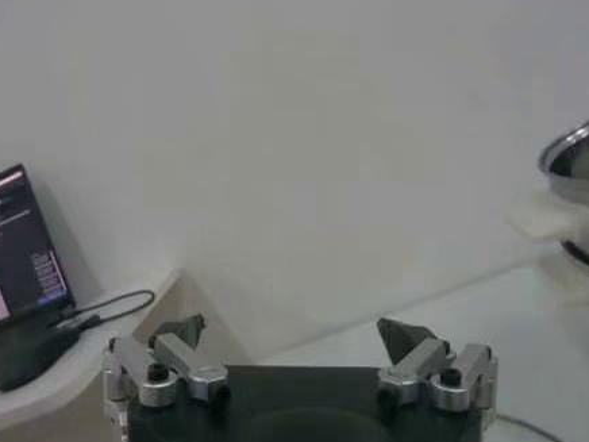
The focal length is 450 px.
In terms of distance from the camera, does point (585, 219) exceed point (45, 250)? Nope.
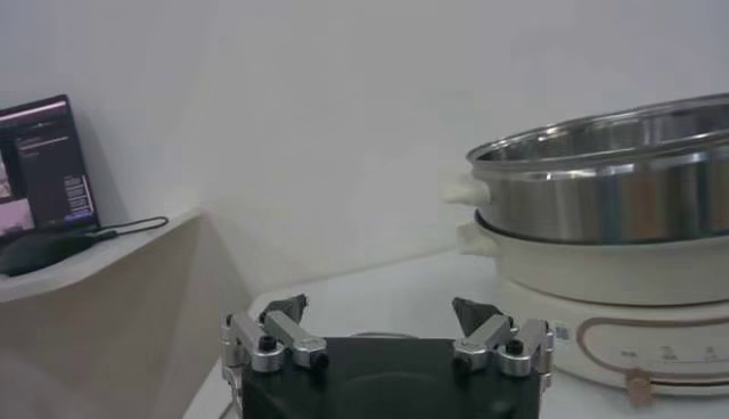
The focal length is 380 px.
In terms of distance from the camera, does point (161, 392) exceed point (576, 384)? Yep.
